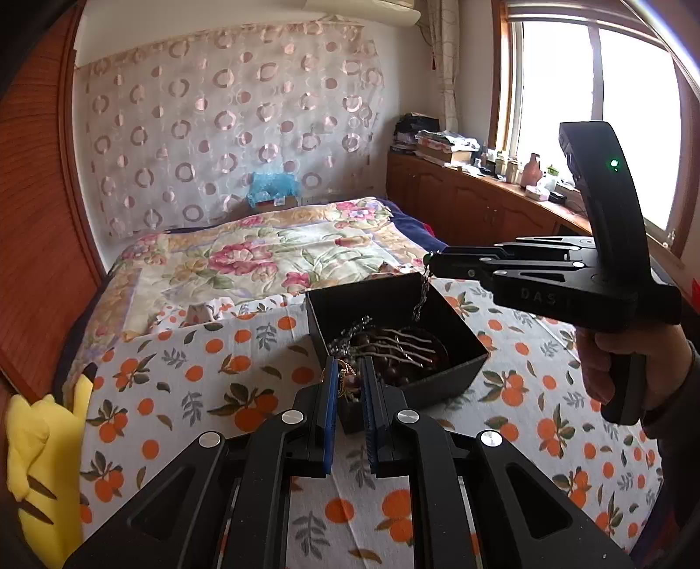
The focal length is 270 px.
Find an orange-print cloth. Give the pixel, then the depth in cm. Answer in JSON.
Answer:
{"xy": [245, 372], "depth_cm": 24.4}

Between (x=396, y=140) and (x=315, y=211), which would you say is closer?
(x=315, y=211)

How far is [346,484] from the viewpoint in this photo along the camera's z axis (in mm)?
167

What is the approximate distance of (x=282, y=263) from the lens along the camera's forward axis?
3.106 feet

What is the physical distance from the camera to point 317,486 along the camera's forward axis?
0.165 metres

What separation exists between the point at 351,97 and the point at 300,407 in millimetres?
2166

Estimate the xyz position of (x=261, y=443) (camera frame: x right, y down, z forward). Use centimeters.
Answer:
(-2.4, 4.0, 6.4)

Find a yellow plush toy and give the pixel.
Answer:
[40, 455]

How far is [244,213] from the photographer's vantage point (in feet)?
6.038

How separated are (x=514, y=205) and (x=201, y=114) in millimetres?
2006

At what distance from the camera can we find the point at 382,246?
3.512 ft

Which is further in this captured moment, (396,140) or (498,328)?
(396,140)

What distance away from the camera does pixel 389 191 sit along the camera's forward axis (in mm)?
2189

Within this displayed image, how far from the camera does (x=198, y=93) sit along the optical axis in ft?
3.890

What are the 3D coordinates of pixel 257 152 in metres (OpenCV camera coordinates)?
(-0.662, -1.043, 1.653)

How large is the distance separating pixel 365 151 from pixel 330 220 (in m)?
1.053

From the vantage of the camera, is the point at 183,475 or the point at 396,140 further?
the point at 396,140

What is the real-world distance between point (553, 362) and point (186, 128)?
2.092m

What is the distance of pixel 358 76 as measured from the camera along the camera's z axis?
1.523 meters

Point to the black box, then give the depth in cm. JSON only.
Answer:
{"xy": [442, 385], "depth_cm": 19.8}
